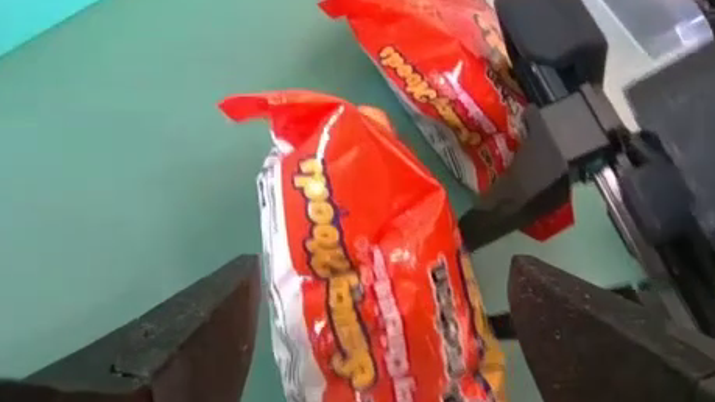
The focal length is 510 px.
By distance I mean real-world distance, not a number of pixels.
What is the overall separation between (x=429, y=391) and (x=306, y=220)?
51mm

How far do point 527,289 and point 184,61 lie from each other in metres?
0.14

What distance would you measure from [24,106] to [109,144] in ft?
0.08

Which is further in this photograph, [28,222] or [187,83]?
[187,83]

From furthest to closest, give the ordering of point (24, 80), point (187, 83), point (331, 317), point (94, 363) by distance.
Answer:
point (187, 83) > point (24, 80) > point (331, 317) > point (94, 363)

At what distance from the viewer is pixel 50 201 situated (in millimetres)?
136

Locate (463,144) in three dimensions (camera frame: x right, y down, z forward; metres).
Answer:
(0.041, -0.022, 0.196)

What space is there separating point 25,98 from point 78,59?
0.02 m

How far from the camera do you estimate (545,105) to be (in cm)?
17.1

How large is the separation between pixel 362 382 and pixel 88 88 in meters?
0.12

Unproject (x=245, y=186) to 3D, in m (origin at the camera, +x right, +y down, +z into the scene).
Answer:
(-0.040, -0.005, 0.176)

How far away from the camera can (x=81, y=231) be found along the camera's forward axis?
5.45 inches

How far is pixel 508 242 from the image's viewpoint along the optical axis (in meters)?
0.25

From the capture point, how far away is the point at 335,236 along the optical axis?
12.1 cm

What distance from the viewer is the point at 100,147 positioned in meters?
0.15

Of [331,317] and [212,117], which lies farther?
[212,117]

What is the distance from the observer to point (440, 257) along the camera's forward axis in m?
0.13

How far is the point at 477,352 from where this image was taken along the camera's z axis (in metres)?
0.14

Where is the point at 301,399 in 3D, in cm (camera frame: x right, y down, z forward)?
(-1.3, 4.5, 11.5)

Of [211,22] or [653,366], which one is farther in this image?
[211,22]

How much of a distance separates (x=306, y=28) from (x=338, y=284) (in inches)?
5.70

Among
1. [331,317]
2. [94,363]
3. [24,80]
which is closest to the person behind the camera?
[94,363]

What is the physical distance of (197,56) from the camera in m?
0.18
